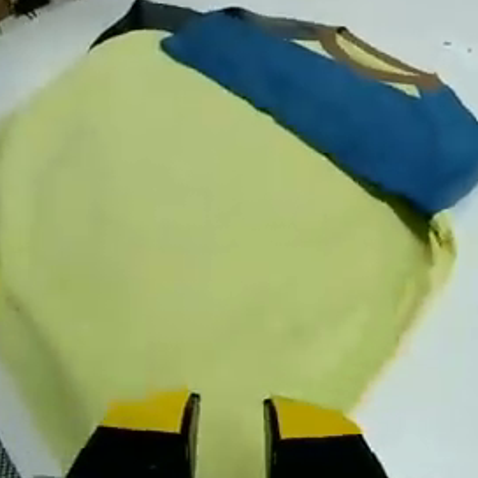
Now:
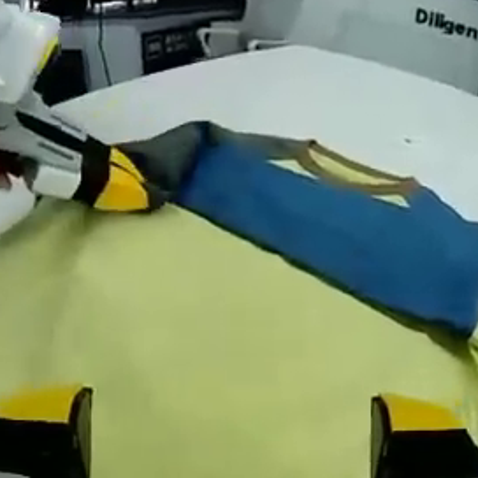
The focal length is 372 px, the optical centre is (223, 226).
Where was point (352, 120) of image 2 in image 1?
[396, 17]
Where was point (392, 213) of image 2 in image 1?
[400, 100]
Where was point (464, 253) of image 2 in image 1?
[462, 150]
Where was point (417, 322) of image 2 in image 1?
[382, 193]
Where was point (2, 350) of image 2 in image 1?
[24, 175]
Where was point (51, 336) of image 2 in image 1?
[64, 164]
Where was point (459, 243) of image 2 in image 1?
[460, 140]
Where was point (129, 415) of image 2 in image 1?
[104, 223]
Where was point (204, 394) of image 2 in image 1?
[167, 214]
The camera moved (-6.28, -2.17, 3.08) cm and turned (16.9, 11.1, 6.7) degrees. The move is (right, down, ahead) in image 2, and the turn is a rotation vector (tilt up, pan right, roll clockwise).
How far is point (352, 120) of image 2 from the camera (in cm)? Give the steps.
Same point in image 1: (396, 17)
Lens distortion: too large to triangulate
Depth by eye ≈ 49.8 cm
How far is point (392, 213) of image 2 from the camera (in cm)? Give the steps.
Same point in image 1: (400, 100)
Lens distortion: too large to triangulate
Depth by eye ≈ 30.0 cm
